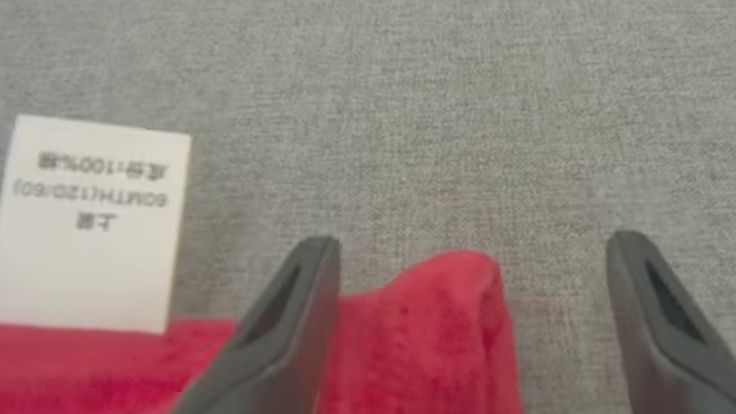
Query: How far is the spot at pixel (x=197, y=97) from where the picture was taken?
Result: 15.4 centimetres.
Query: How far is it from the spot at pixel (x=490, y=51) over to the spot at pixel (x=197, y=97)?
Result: 6.5 centimetres.
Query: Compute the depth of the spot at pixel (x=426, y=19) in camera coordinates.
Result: 16.6 centimetres.
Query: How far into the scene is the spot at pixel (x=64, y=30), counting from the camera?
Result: 17.8 centimetres.
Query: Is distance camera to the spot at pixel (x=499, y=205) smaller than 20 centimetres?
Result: Yes.
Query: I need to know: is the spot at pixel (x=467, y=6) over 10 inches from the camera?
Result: No.
